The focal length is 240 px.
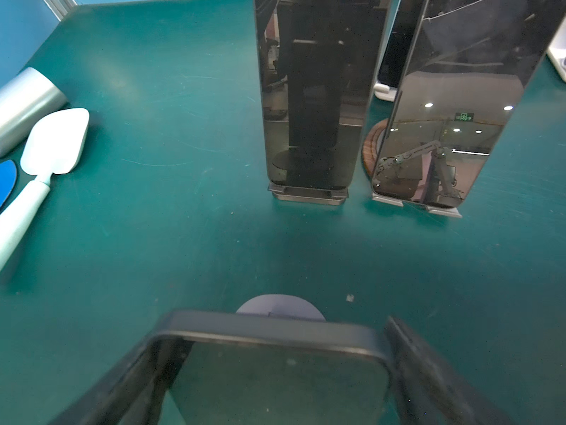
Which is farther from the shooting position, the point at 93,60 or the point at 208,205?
the point at 93,60

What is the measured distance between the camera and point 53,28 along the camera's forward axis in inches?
16.31

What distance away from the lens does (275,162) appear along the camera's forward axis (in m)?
0.202

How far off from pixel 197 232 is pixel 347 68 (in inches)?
6.99

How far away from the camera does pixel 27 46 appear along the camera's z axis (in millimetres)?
380

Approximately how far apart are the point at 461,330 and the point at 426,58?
0.584ft

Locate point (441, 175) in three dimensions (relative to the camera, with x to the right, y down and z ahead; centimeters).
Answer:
(12.5, -2.8, 19.3)

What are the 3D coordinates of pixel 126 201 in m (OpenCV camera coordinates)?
(-0.166, -0.012, 0.243)

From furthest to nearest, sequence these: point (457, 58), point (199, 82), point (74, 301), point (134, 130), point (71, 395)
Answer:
point (199, 82) > point (134, 130) > point (74, 301) > point (71, 395) > point (457, 58)

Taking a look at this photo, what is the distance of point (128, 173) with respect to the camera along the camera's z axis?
25.9 cm

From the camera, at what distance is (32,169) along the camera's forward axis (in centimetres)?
25.6

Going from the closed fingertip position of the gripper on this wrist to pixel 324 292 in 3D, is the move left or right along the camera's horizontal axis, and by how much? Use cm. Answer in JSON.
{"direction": "right", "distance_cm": 3.8}

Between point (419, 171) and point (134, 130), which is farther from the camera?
point (134, 130)

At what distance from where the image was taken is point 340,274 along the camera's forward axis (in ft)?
0.666

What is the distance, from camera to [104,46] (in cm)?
36.5

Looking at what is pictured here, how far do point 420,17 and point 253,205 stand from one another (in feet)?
0.586

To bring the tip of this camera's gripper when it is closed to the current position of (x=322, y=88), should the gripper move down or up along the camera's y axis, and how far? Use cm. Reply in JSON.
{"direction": "up", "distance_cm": 12.2}

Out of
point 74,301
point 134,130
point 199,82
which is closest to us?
point 74,301

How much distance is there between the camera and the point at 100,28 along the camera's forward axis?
390 mm

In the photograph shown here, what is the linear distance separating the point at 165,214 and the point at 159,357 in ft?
0.604

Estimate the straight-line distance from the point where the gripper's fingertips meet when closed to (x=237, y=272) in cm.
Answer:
11.7

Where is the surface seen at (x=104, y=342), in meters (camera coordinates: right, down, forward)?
(-0.144, 0.098, 0.193)

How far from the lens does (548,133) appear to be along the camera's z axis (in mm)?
241

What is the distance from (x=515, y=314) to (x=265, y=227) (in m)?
0.196

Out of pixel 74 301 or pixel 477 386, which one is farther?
pixel 74 301

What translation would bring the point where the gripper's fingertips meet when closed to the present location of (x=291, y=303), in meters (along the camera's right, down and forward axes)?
(0.011, 0.022, 0.096)

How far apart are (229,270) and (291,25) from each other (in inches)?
6.86
